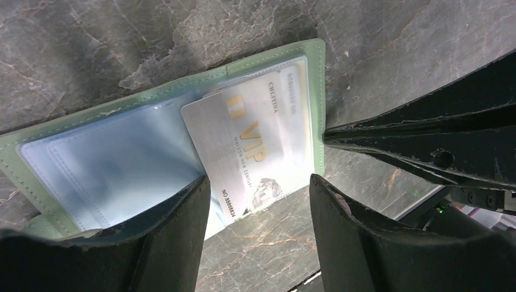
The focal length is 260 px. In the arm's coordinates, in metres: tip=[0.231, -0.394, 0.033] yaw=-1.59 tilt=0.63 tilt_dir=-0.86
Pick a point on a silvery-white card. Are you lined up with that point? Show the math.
Silvery-white card: at (255, 140)
Where the gripper would land if lowered vertically: (247, 168)
Error right in the image ≈ 0.006 m
Error up in the image ≈ 0.017 m
Image right, in the arm's axes = (cos(yaw), sin(yaw)) = (cos(-1.59), sin(-1.59)) = (-0.019, -1.000)
Image up, in the arm's axes = (-sin(yaw), cos(yaw)) = (1.000, -0.019)
Move = error right × image right + error up × image up = 0.006 × (-0.019, -1.000) + 0.017 × (1.000, -0.019) = (0.017, -0.006) m
Target = tip + move = (0.231, -0.394) + (0.017, -0.006) = (0.248, -0.400) m
Length of the move = √(0.017² + (-0.006)²) = 0.018 m
Lined up (within 0.02 m)? 0.018 < 0.02, so yes
